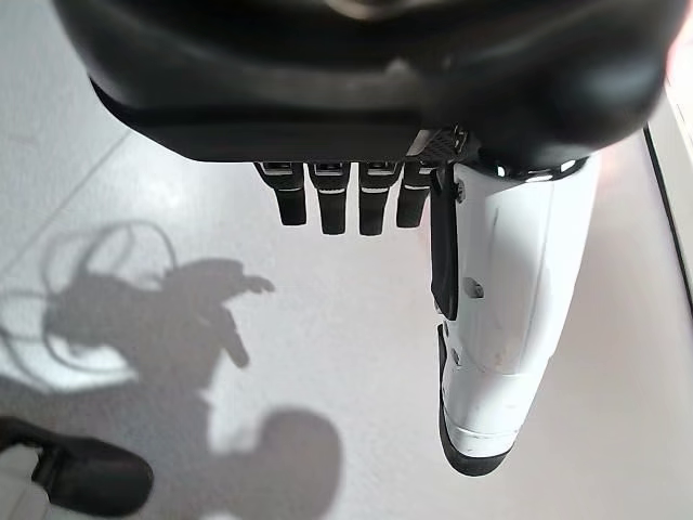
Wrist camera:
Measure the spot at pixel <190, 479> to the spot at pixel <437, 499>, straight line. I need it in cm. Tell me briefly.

Approximately 33.5 cm.

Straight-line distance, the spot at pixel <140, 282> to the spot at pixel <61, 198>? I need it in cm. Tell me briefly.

approx 10.9 cm

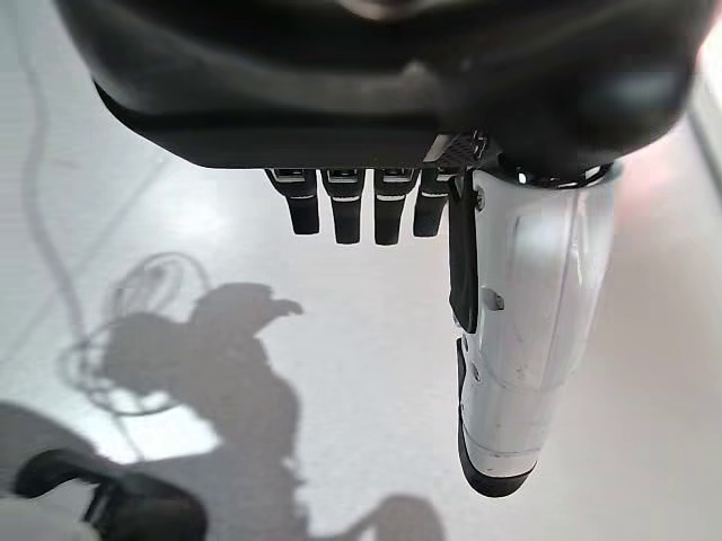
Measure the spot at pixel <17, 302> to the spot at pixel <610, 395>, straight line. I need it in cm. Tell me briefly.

Approximately 85.6 cm.

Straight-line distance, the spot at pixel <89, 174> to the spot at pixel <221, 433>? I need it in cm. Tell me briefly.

approx 28.4 cm

